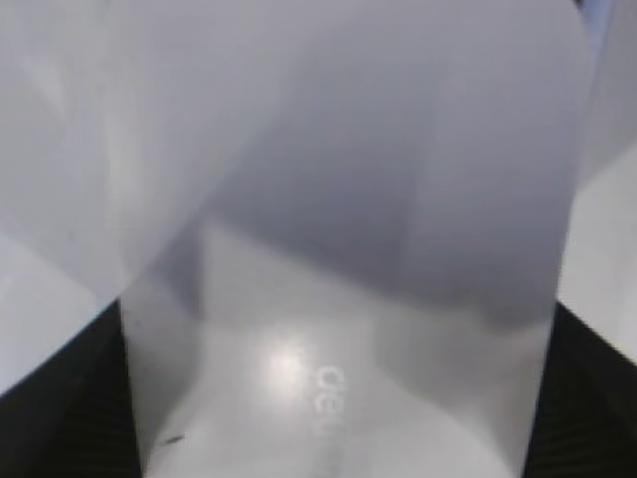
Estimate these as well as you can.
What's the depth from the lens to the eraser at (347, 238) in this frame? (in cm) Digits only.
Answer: 9.1
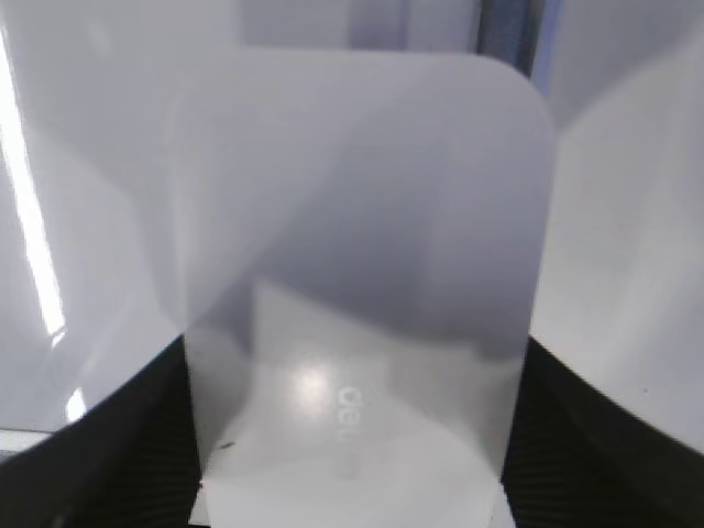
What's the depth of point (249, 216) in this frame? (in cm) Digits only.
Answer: 8.6
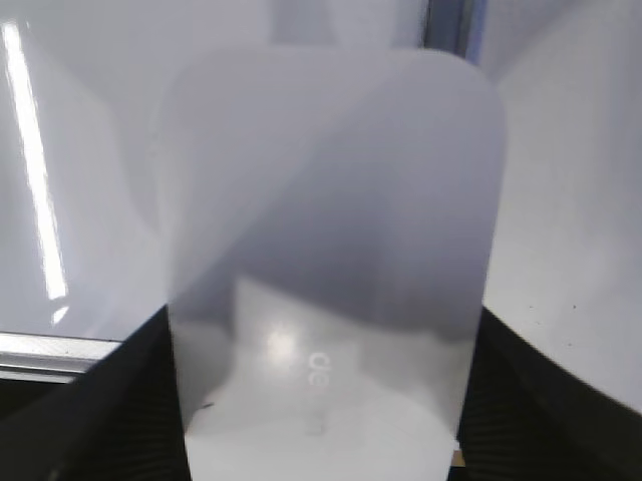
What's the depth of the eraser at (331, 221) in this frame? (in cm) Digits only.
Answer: 8.8
